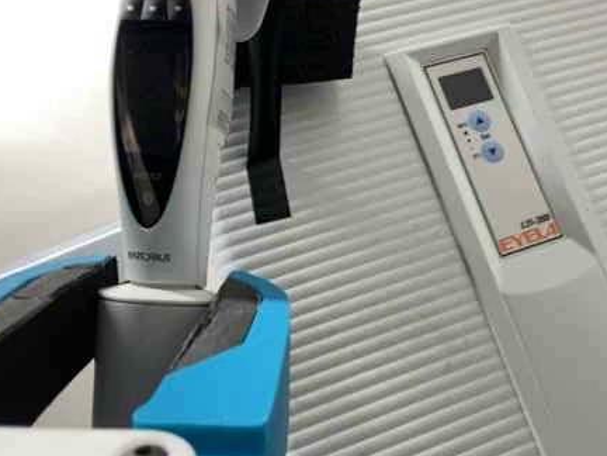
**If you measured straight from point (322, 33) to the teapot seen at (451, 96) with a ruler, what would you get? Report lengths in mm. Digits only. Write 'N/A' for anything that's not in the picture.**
N/A

